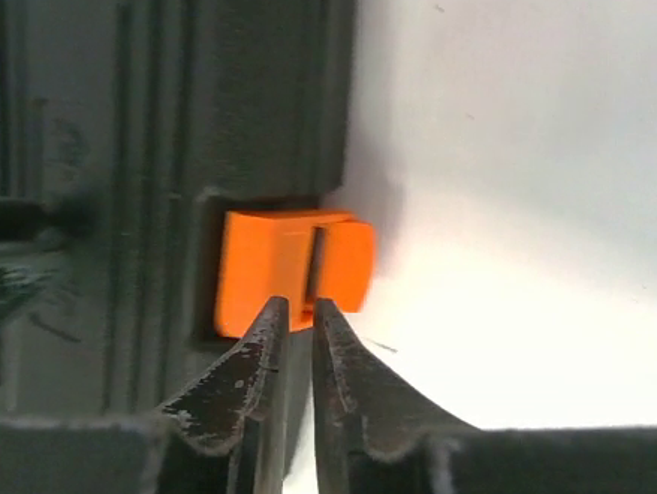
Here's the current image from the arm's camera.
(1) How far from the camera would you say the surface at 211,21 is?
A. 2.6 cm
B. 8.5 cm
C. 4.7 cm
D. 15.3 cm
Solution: D
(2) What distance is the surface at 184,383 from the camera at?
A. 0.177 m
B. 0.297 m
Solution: A
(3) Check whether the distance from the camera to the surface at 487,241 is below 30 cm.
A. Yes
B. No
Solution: A
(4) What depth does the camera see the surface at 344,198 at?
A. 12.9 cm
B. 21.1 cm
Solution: B
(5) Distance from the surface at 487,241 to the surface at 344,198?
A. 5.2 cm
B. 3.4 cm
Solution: A
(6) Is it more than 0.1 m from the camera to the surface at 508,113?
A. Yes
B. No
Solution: A
